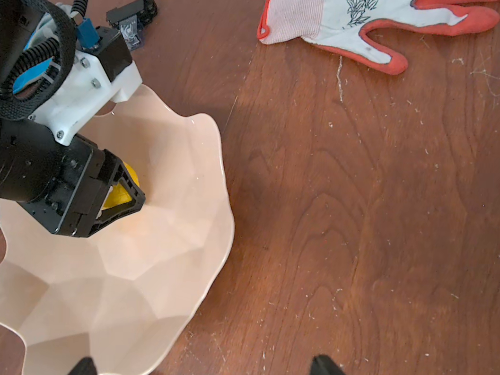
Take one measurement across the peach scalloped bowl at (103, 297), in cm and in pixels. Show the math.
Actual size: about 22.6 cm
Opposite edges: (18, 335), (221, 157)
Size in pixels = sqrt((221 - 18)^2 + (335 - 157)^2) = 270 px
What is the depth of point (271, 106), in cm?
33.4
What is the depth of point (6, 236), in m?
0.323
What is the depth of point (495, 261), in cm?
22.2
